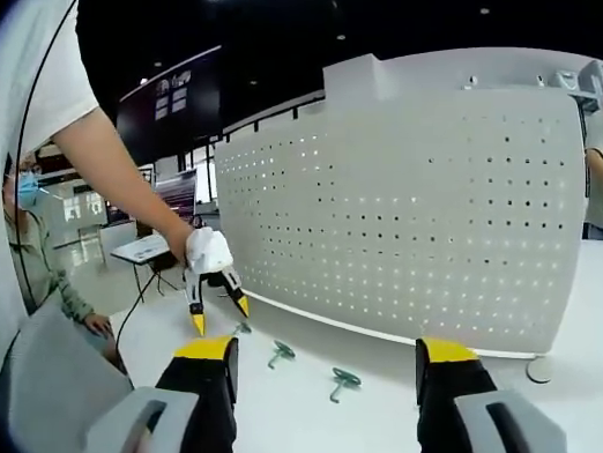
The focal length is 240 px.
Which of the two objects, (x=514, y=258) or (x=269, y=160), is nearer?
(x=514, y=258)

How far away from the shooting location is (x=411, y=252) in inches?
12.29

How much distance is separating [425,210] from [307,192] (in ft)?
0.641

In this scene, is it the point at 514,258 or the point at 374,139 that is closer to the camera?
the point at 514,258

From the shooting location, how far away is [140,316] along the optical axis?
0.484 meters

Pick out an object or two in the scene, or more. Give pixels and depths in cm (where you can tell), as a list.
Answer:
- plate [401, 220]: 31.3 cm
- small round disc [537, 370]

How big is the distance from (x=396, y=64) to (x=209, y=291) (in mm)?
3068

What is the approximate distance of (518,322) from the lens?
0.217 m

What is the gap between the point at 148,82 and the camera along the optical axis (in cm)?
72.2

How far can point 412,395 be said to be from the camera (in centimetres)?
22.8

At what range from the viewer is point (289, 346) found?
14.88 inches

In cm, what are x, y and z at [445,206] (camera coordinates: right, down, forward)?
(18.1, -2.6, 27.0)

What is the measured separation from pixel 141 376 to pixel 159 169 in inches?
167.23

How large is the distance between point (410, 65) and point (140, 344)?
10.628ft

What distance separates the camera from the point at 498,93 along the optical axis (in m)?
0.190

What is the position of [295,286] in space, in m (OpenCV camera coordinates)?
(-0.013, 0.118, 0.475)

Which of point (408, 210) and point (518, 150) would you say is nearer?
point (518, 150)

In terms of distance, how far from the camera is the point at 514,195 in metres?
0.207
